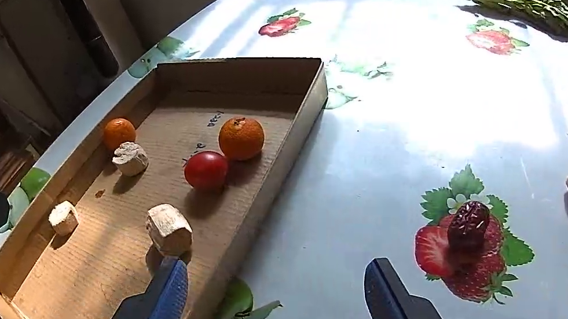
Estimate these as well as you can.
<question>Would you mind estimating how wide the red tomato at pixel (207, 168) is? A rough figure will do.</question>
<answer>About 3 cm.</answer>
<question>How far is the red tomato at pixel (207, 168) from where the picture was taken? A rough figure will do.</question>
<answer>About 25 cm.</answer>
<question>Tell me the distance between the red tomato at pixel (207, 168) and the red date at pixel (468, 226). A rough figure will do.</question>
<answer>About 17 cm.</answer>
